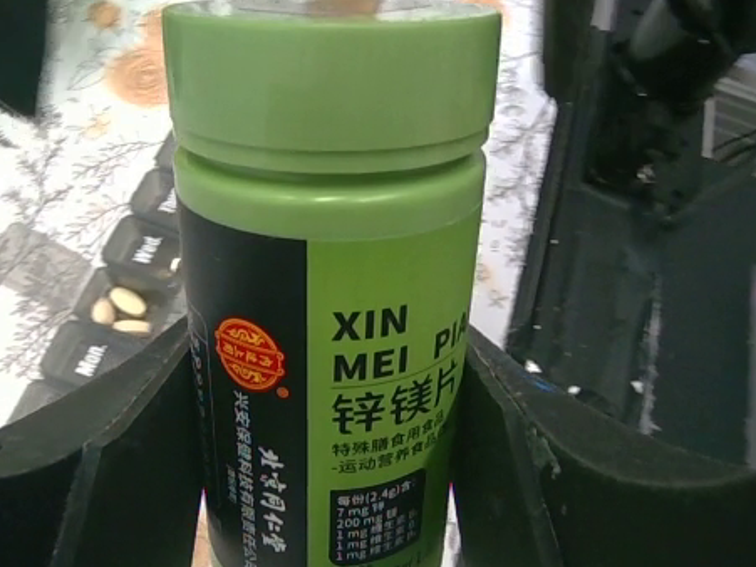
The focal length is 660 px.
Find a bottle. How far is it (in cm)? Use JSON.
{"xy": [332, 296], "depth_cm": 8.9}
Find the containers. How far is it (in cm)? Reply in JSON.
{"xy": [124, 296], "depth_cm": 31.2}
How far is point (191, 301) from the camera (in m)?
0.105
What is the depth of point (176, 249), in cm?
31.1
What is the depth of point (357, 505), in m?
0.106
